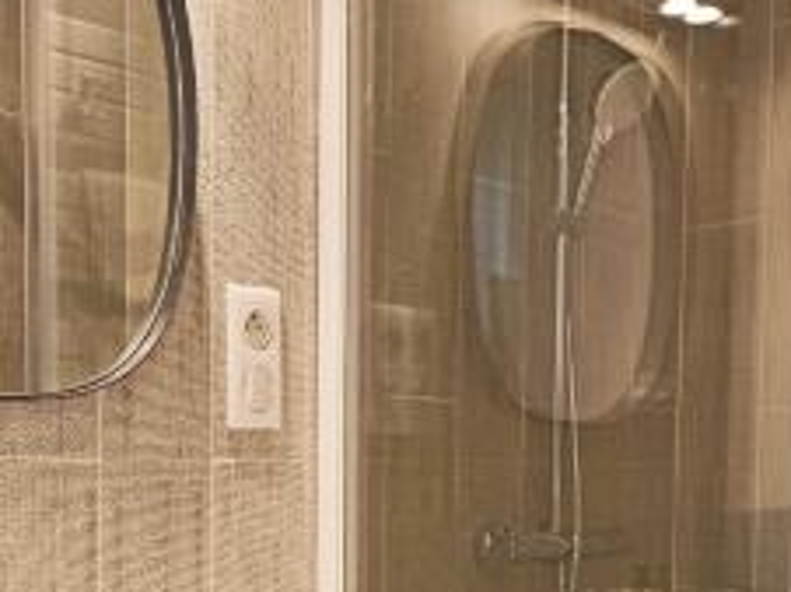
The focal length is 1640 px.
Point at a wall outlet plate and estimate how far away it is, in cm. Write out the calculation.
Pixel: (253, 359)
Opposite edges: (253, 285), (253, 429)
Span in the image = 429 − 285 = 144 px
Actual span ≈ 15.3 cm
Depth = focal length × actual span / span in the image = 1640 × 15.3 / 144 = 174.2 cm
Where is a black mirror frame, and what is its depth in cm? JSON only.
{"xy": [166, 15], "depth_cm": 164.4}
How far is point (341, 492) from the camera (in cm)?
185.2
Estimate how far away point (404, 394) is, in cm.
179.4
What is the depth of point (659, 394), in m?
1.610
